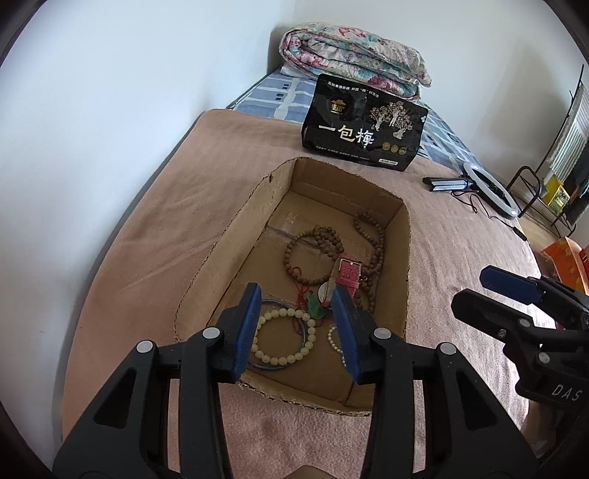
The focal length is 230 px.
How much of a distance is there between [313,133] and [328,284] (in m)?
0.272

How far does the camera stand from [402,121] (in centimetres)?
36.8

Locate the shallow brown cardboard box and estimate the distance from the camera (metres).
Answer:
(236, 236), 0.212 metres

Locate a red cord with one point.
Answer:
(300, 296)

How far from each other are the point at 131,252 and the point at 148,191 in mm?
106

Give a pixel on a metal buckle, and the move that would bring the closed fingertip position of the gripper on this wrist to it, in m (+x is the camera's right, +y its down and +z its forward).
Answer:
[348, 275], offset (0.047, 0.003, 0.063)

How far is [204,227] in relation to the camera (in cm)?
26.6

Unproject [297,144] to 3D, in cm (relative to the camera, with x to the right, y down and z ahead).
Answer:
(0.4, -17.0, 42.1)

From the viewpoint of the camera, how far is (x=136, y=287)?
198mm

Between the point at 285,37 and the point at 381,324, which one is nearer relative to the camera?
the point at 381,324

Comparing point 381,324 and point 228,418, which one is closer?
point 228,418

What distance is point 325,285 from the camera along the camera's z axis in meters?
0.240

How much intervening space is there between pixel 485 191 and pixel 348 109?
460 mm

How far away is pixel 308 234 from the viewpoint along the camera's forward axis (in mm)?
277

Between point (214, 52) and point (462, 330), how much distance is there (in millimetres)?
698

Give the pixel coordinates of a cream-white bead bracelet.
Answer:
(284, 339)

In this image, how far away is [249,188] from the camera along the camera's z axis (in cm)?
32.2

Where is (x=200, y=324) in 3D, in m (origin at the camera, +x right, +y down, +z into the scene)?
(-0.085, 0.082, 0.179)

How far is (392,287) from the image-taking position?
0.217 meters

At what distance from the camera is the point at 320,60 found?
2.601ft

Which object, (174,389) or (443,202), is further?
(443,202)

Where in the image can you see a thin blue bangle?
(303, 329)
